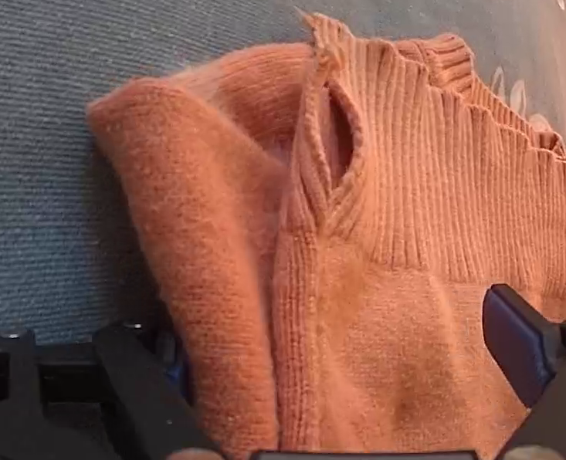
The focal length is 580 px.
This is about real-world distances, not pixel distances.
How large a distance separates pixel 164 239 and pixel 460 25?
0.239 metres

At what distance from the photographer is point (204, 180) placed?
0.114 m

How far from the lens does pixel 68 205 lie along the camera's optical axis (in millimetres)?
119

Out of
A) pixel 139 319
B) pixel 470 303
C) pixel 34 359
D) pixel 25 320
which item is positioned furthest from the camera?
pixel 470 303

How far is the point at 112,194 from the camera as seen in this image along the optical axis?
129mm

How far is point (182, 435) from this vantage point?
0.243ft

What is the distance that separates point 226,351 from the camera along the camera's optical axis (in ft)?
0.362

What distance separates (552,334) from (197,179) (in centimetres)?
7.4

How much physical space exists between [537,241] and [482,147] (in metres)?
0.066

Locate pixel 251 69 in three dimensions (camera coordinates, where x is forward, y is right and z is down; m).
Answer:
(0.148, -0.009, -0.042)

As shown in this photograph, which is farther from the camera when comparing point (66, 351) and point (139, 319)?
point (139, 319)

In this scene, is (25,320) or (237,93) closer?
(25,320)

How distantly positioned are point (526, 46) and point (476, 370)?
27.5 cm

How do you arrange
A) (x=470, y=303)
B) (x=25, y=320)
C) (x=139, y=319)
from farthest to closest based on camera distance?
(x=470, y=303) > (x=139, y=319) > (x=25, y=320)

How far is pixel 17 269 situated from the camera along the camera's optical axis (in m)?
0.109

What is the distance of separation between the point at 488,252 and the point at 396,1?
0.117m

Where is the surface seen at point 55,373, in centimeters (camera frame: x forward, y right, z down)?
(9.0, -3.8, 2.5)

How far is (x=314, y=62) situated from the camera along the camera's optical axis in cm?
15.2

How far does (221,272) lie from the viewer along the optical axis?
0.112 m

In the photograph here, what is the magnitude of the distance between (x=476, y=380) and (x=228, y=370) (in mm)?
115

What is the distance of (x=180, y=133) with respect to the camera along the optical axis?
4.39 inches

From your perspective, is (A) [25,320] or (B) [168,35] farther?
(B) [168,35]

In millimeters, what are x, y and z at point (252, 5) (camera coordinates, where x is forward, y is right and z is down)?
(169, -11, -69)
